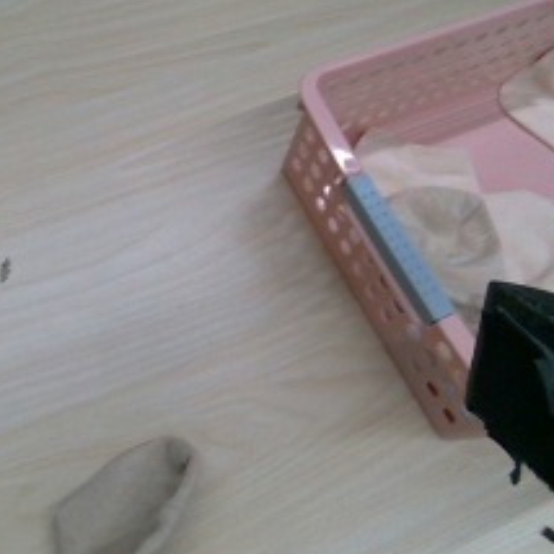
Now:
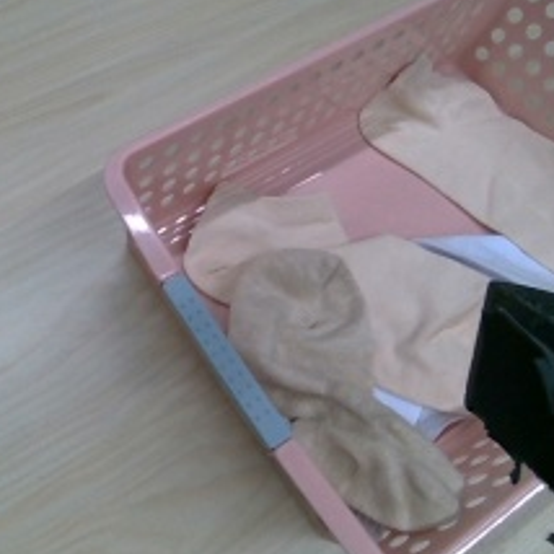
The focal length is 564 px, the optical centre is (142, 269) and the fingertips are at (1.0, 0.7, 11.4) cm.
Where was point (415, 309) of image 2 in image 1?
[545, 254]
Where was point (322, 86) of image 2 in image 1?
[481, 49]
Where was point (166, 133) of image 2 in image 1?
[351, 62]
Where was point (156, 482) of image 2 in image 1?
[295, 369]
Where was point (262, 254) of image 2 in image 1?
[410, 189]
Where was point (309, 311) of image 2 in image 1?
[443, 246]
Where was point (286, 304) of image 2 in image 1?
[424, 235]
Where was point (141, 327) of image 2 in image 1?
[288, 239]
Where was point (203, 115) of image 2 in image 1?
[380, 53]
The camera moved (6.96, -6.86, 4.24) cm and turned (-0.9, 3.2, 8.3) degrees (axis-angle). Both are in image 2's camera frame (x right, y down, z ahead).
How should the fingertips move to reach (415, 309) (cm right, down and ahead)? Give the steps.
Same point in image 1: (545, 254)
Lens distortion: small
Without the rotation = (545, 254) rotated by (0.9, -3.2, -8.3) degrees = (493, 192)
Parallax in y = 192 - 309 = -117 px
Pixels from centre = 192 - 269 = -77 px
Depth = (focal length × move down - pixels from centre × move ahead) / parallax = (564 × (-6.86) - (-77) × 4.24) / (-117) = (-3869.04 - (-326.48)) / (-117) = -3542.56 / (-117) = 30.3 cm
Right of the camera = (x - centre x) × depth / focal length = (415 - 142) × 30.3 / 564 = 14.7 cm
Down from the camera = (y - centre y) × depth / focal length = (309 - 269) × 30.3 / 564 = 2.1 cm
Offset = (right, down, depth) - fingertips = (14.7, 2.1, 30.3) - (1.0, 0.7, 11.4) = (13.7, 1.4, 18.9) cm
Would the fingertips close on that exact spot? no
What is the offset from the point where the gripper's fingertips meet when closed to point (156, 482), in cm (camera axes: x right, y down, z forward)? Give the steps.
Same point in image 1: (295, 369)
Lens distortion: small
Without the rotation = (295, 369) rotated by (0.9, -3.2, -8.3) degrees = (273, 338)
Parallax in y = 338 - 482 = -144 px
Pixels from centre = 338 - 269 = 69 px
Depth = (focal length × move down - pixels from centre × move ahead) / parallax = (564 × (-6.86) - 69 × 4.24) / (-144) = (-3869.04 - 292.56) / (-144) = -4161.6 / (-144) = 28.9 cm
Right of the camera = (x - centre x) × depth / focal length = (156 - 142) × 28.9 / 564 = 0.7 cm
Down from the camera = (y - centre y) × depth / focal length = (482 - 269) × 28.9 / 564 = 10.9 cm
Offset = (right, down, depth) - fingertips = (0.7, 10.9, 28.9) - (1.0, 0.7, 11.4) = (-0.3, 10.2, 17.5) cm
Would the fingertips close on that exact spot? no
